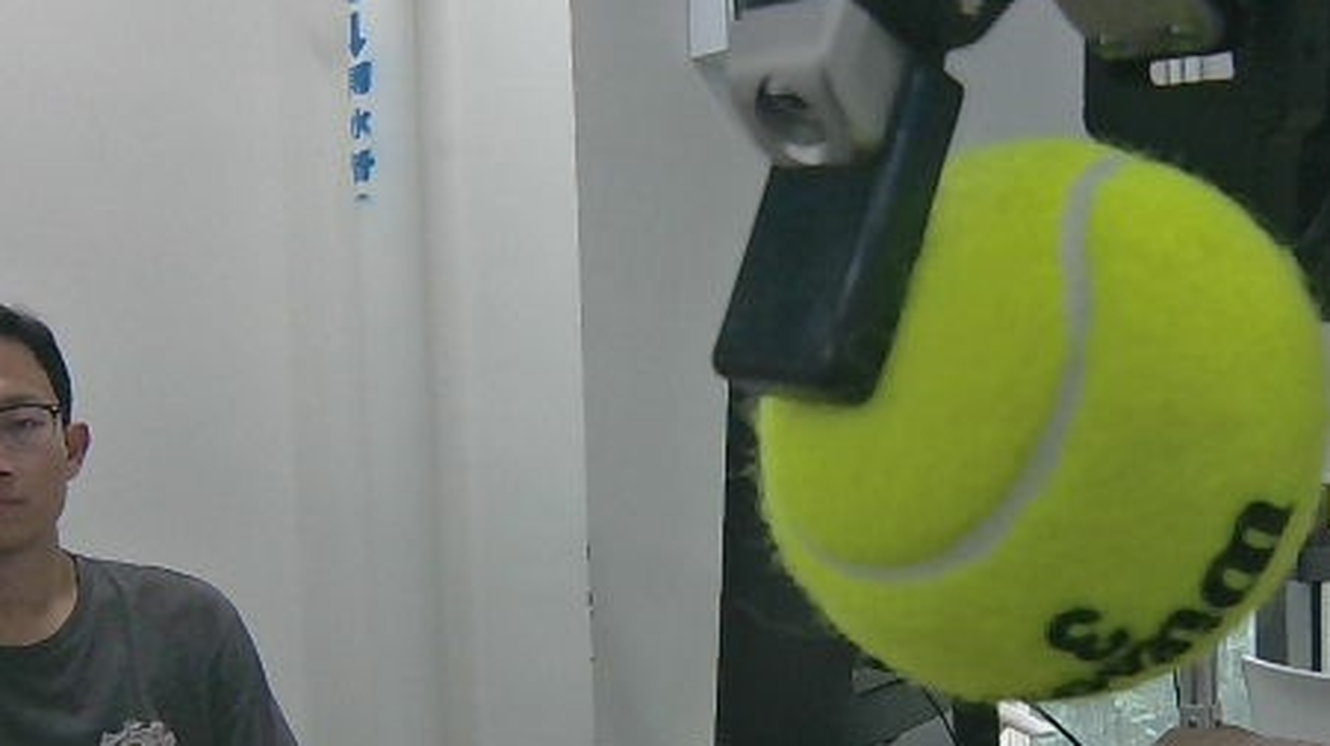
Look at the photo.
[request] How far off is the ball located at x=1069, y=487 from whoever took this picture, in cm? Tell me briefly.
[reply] About 14.5 cm from the camera.
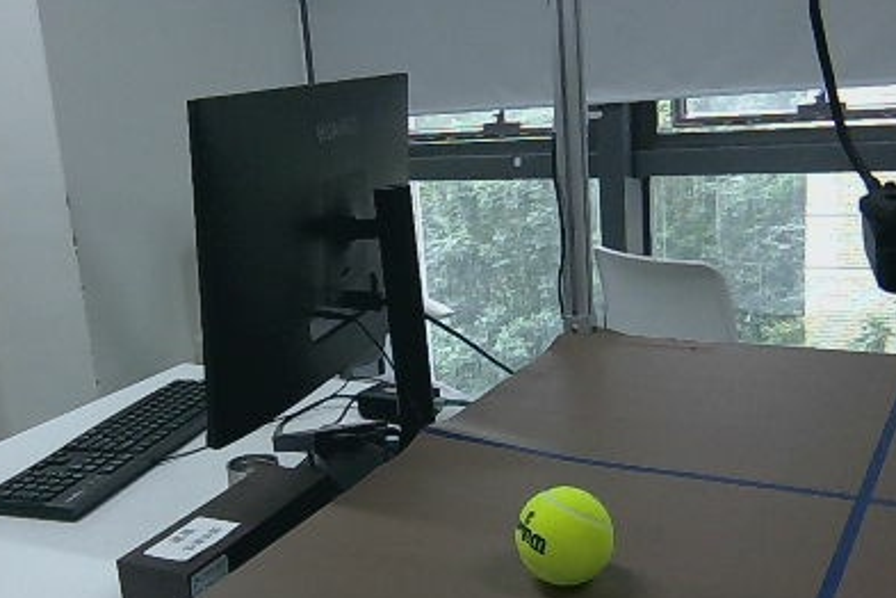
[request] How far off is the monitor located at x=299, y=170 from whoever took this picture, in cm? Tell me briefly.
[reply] About 106.7 cm from the camera.
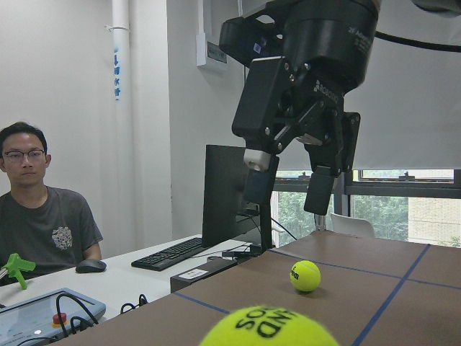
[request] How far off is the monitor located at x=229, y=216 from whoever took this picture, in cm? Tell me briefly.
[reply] About 113.6 cm from the camera.
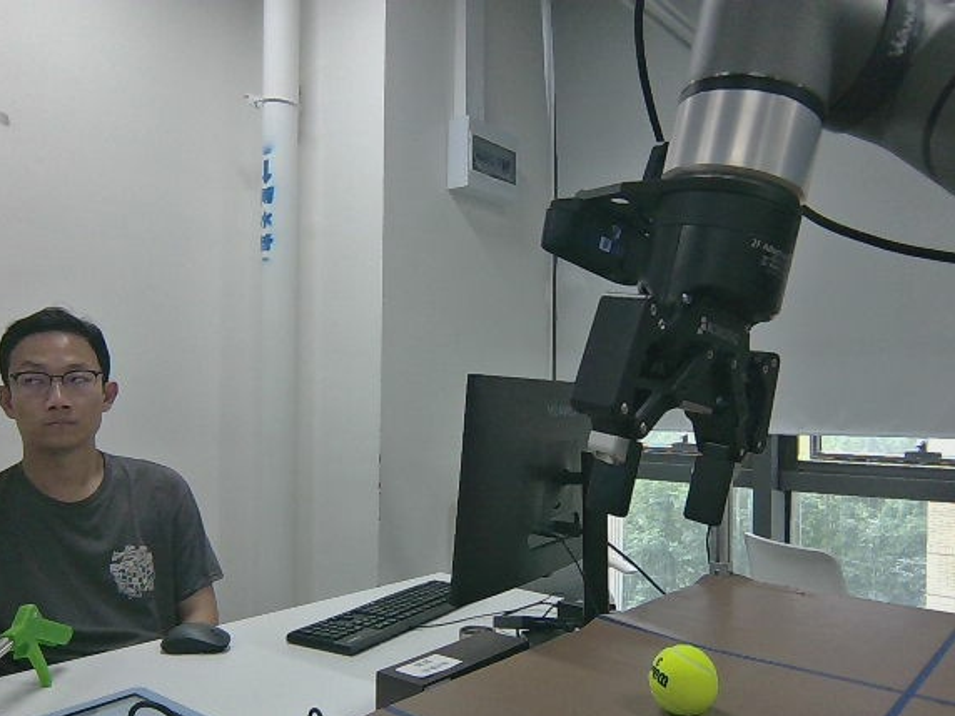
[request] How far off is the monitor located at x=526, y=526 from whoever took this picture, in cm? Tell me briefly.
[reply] About 119.2 cm from the camera.
